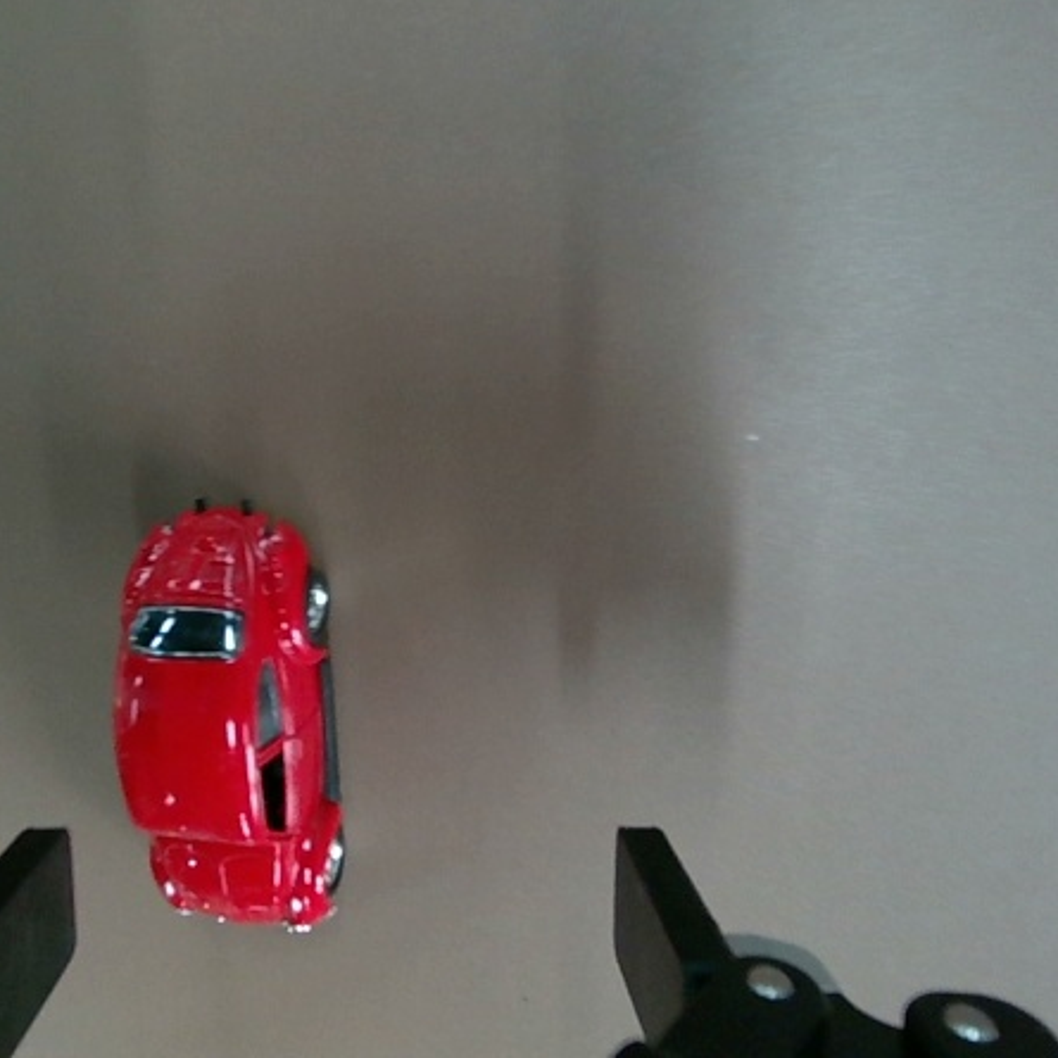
**Compared to 0.9 inches, is the toy at pixel (227, 719) wider? Return JSON.**
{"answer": true}

**What's your best estimate of how long the toy at pixel (227, 719) is, in inches? Return JSON.**
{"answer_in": 3.9}

**In this picture, how far from the camera is the toy at pixel (227, 719), in inches? Return JSON.**
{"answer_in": 7.6}

